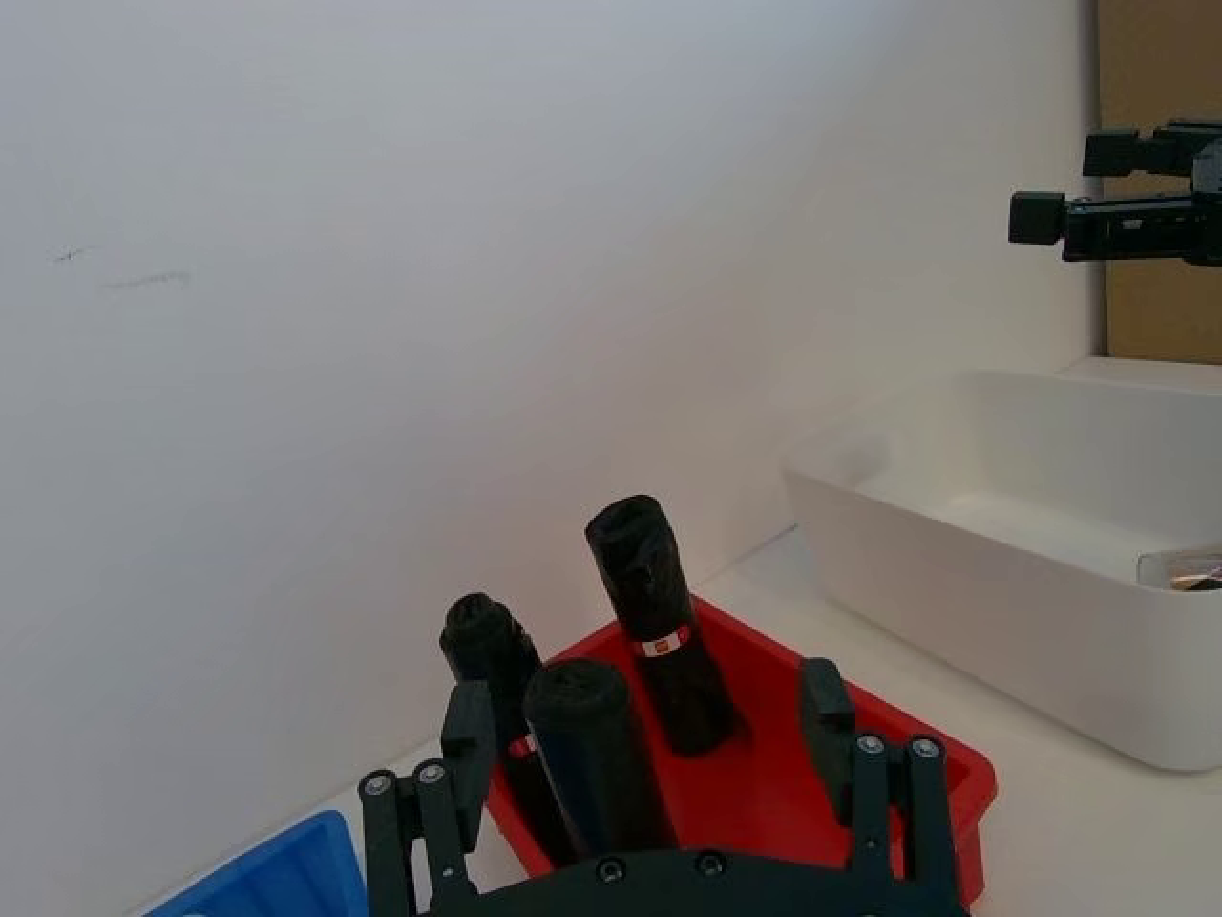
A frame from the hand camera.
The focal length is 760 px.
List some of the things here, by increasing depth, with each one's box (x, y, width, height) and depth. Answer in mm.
1. black cylindrical bottle: [523, 659, 153, 197], 272 mm
2. black cylindrical bottle: [439, 594, 136, 271], 354 mm
3. blue plastic tray: [147, 810, 220, 107], 390 mm
4. black cylindrical bottle: [586, 495, 149, 260], 393 mm
5. red plastic tray: [489, 598, 508, 308], 416 mm
6. white plastic bin: [785, 373, 437, 397], 579 mm

